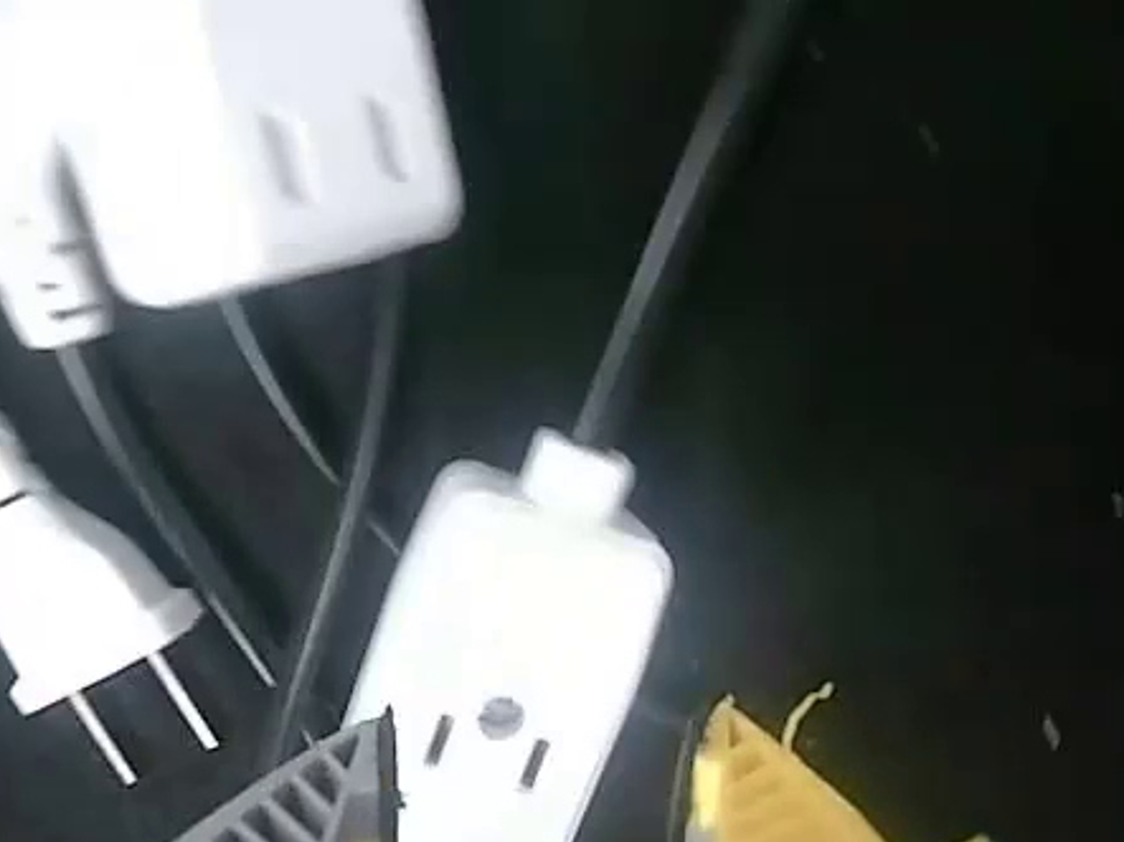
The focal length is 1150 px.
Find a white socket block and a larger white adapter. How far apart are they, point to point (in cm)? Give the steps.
White socket block: pixel (506, 622), depth ≈ 13.0 cm
Larger white adapter: pixel (176, 130), depth ≈ 9.7 cm
Offset across the image ≈ 5.0 cm
Depth offset = 13.0 - 9.7 = 3.3 cm
Total distance = √(offset across the image² + depth offset²) = √(5.0² + 3.3²) = 6.0 cm
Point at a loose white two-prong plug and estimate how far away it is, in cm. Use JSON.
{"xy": [49, 571], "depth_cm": 13.9}
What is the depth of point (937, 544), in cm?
15.5
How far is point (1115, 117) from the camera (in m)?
0.13
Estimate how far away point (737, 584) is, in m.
0.16
